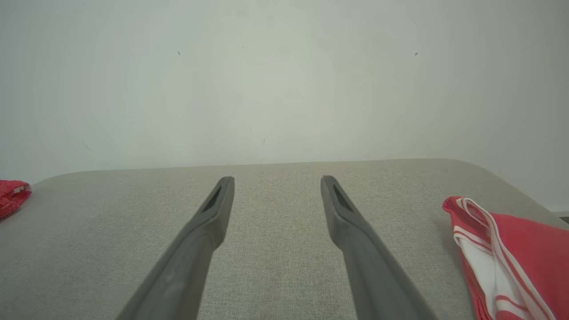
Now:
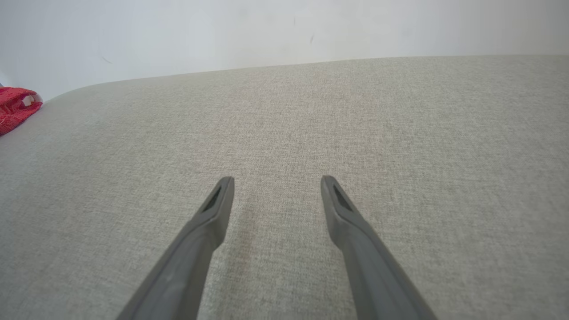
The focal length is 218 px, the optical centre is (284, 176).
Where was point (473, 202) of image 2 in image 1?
[327, 264]
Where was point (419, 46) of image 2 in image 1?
[336, 150]
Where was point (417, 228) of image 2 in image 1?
[298, 279]
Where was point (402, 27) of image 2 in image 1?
[324, 139]
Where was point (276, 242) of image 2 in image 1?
[226, 293]
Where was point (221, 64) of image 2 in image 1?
[194, 158]
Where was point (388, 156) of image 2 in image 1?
[291, 240]
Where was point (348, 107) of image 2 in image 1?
[275, 207]
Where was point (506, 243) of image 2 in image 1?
[337, 284]
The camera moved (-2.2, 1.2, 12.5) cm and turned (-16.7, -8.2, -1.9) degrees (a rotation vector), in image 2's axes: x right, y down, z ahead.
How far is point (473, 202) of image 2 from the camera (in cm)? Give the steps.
Match in image 1: (327, 264)
Lens distortion: small
Without the rotation = (327, 264) rotated by (16.7, 8.2, 1.9) degrees = (355, 200)
Shift in x = 355 - 473 = -118 px
Pixels from centre = 355 - 284 = 71 px
Depth = (focal length · move right - pixels from centre · move ahead) / shift = (218 · (-2.2) - 71 · 12.5) / (-118) = (-479.6 - 887.5) / (-118) = -1367.1 / (-118) = 11.6 cm
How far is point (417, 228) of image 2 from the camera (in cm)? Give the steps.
Match in image 1: (298, 279)
Lens distortion: small
Without the rotation = (298, 279) rotated by (16.7, 8.2, 1.9) degrees = (325, 211)
Shift in x = 325 - 417 = -92 px
Pixels from centre = 325 - 284 = 41 px
Depth = (focal length · move right - pixels from centre · move ahead) / shift = (218 · (-2.2) - 41 · 12.5) / (-92) = (-479.6 - 512.5) / (-92) = -992.1 / (-92) = 10.8 cm
